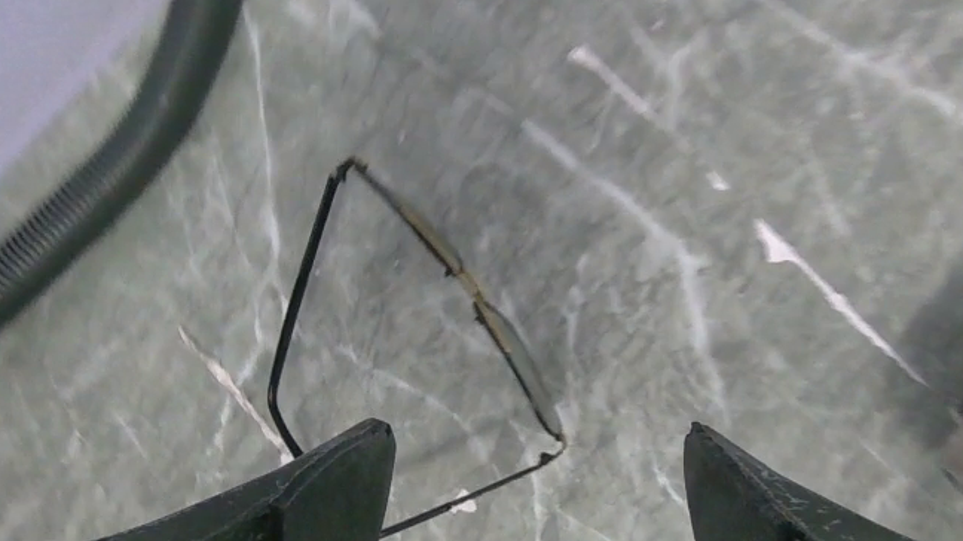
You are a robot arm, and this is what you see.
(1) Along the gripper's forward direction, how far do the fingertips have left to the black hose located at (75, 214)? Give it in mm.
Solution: It's 150 mm.
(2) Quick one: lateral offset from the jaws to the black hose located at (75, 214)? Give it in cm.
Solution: 21.6 cm to the left, roughly.
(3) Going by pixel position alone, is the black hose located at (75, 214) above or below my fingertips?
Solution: In the photo, the black hose located at (75, 214) is above the fingertips.
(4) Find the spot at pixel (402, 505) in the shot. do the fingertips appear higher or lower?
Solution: In the shot, the fingertips appear higher than the spot at pixel (402, 505).
